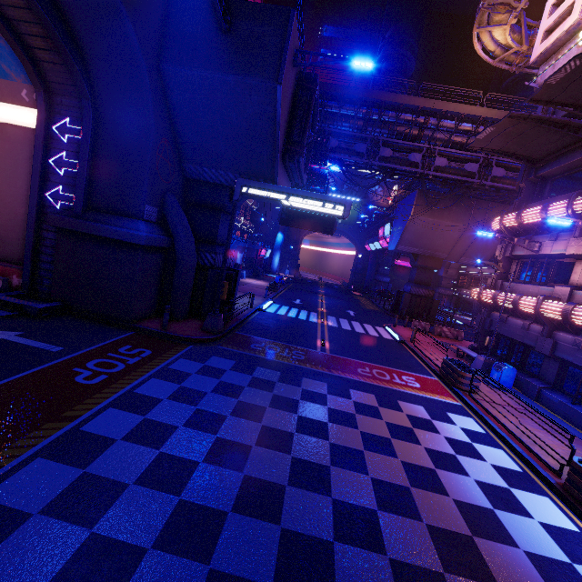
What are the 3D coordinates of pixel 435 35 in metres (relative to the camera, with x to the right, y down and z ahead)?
(34.67, -61.36, 70.00)

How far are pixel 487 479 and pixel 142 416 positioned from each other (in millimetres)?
8802

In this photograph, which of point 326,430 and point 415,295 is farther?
point 415,295

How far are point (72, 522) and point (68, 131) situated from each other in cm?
1461

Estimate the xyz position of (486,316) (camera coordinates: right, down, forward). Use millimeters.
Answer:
(12427, 1586, 18453)

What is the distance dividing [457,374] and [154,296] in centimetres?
1468

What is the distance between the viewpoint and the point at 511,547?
5.50m

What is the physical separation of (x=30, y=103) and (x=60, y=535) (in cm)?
1658

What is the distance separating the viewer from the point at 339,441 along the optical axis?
303 inches

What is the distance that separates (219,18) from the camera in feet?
35.1

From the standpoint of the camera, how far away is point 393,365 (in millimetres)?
15266

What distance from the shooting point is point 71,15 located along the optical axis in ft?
32.9

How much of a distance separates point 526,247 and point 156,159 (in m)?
18.9

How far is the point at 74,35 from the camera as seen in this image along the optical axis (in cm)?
1055

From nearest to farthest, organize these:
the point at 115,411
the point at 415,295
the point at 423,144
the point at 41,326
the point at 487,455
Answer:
the point at 115,411 → the point at 487,455 → the point at 41,326 → the point at 423,144 → the point at 415,295

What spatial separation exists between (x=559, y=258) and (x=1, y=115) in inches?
1097

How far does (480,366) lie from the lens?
15875 millimetres

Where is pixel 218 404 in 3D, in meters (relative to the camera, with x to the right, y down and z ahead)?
(-2.05, 3.22, 8.27)

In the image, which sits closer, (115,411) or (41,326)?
(115,411)

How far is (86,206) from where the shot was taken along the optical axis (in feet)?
42.0

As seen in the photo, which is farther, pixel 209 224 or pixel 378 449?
pixel 209 224

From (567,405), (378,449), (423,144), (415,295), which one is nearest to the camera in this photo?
(378,449)

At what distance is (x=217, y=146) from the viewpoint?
541 inches
